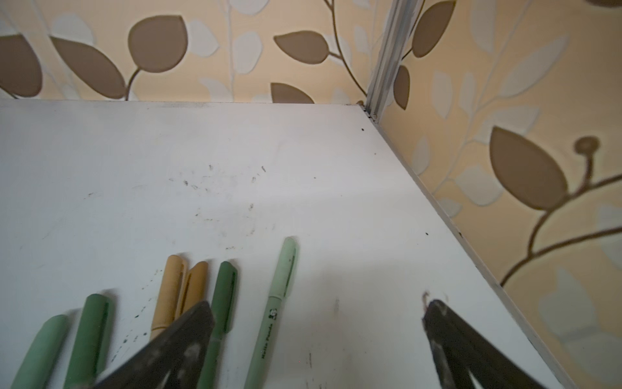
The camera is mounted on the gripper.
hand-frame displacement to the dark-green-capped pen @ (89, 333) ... left: 17cm, down: 7cm and forward: 4cm
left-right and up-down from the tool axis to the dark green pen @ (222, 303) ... left: 8cm and down: 7cm
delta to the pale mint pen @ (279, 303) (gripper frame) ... left: 3cm, down: 8cm and forward: 6cm
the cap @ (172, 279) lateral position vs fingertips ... left: 12cm
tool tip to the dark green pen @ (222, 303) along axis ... 6cm
